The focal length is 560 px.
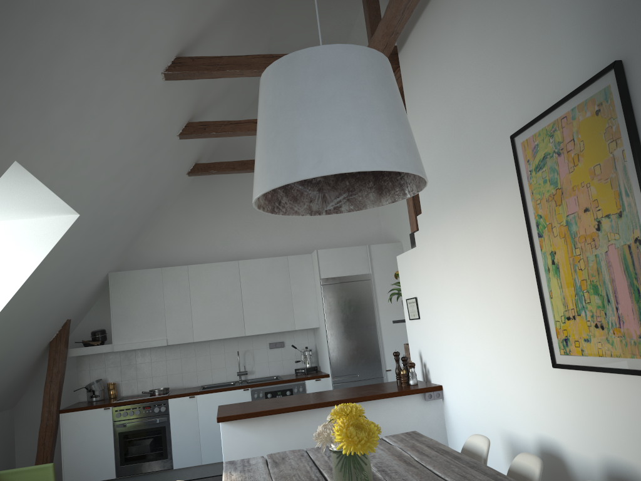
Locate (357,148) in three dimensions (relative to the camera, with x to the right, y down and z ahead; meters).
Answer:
(0.13, -0.31, 1.90)

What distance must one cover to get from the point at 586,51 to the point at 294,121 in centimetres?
129

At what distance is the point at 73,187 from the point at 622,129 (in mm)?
3582

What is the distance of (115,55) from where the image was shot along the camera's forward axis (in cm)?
344

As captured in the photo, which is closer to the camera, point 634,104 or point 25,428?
point 634,104

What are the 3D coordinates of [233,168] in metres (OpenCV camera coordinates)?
(-1.09, -0.89, 6.92)

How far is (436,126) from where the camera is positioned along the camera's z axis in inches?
152

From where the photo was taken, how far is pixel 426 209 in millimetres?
4188

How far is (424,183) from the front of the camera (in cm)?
221

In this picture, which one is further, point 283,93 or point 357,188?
point 357,188

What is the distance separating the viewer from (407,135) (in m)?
2.05

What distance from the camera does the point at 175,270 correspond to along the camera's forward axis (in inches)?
259

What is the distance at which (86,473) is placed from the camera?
5784mm

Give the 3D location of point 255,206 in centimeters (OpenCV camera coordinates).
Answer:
(-26, -14, 222)

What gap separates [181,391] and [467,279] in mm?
4030

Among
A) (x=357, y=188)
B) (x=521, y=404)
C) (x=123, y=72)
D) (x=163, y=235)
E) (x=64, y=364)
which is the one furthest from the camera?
(x=163, y=235)

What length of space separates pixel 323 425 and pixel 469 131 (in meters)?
2.06

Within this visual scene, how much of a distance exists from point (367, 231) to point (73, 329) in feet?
12.7

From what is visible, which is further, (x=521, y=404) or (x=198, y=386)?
(x=198, y=386)

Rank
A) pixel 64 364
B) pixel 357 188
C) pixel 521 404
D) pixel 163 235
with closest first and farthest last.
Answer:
1. pixel 357 188
2. pixel 521 404
3. pixel 64 364
4. pixel 163 235

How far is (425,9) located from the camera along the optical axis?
388 cm

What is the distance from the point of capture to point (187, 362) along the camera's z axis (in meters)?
6.85

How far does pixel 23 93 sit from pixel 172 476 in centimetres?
453
